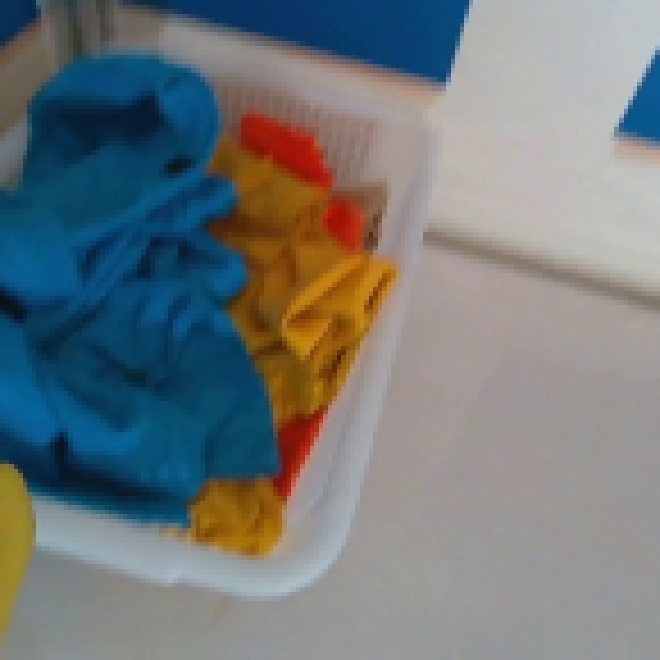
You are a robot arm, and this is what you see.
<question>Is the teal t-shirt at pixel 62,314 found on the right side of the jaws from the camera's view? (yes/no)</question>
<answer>no</answer>
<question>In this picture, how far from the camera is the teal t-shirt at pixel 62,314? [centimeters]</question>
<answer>33.6 cm.</answer>
